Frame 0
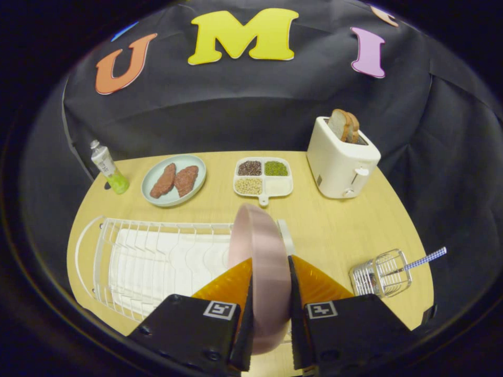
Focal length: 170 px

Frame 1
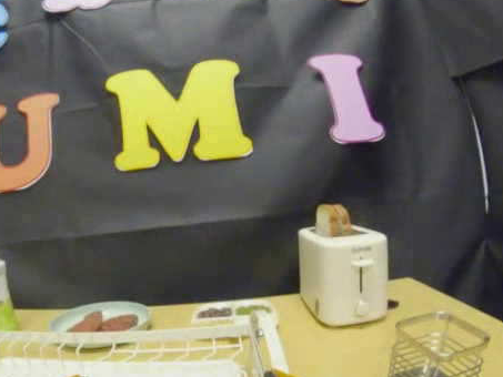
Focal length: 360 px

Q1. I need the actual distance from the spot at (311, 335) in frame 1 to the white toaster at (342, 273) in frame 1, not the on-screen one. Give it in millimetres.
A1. 127 mm

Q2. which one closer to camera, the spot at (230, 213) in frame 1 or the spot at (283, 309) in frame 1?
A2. the spot at (283, 309) in frame 1

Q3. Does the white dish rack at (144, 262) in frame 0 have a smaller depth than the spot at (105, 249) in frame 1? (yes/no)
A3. yes

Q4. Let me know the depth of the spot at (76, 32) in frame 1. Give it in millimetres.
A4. 867 mm

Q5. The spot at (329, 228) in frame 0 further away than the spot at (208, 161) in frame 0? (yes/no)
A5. no

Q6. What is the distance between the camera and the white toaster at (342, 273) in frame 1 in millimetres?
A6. 564 mm

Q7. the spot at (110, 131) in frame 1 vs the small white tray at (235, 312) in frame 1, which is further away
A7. the spot at (110, 131) in frame 1

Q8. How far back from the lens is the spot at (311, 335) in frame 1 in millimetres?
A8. 538 mm

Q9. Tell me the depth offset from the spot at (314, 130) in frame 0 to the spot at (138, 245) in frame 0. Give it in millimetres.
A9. -129 mm

